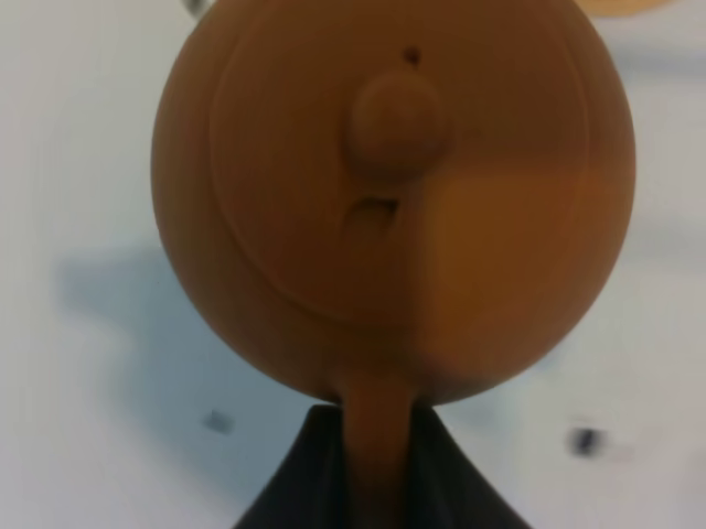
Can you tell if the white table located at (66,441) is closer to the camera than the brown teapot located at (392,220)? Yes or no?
no
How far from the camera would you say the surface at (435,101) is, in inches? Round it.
roughly 4 in
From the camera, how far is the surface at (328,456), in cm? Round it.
roughly 10 cm
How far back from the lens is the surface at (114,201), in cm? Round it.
roughly 29 cm
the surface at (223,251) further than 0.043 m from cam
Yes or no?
yes
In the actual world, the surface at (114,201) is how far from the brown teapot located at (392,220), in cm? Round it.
roughly 22 cm
